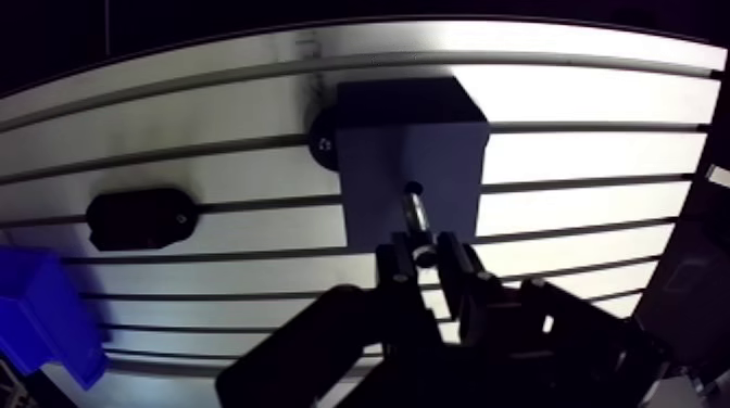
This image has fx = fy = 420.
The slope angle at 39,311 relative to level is 85 deg.
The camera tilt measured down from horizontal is 54 deg.
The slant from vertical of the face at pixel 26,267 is 4 deg.
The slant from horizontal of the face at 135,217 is 30 deg.
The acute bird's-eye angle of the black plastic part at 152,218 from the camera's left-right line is 2 deg.
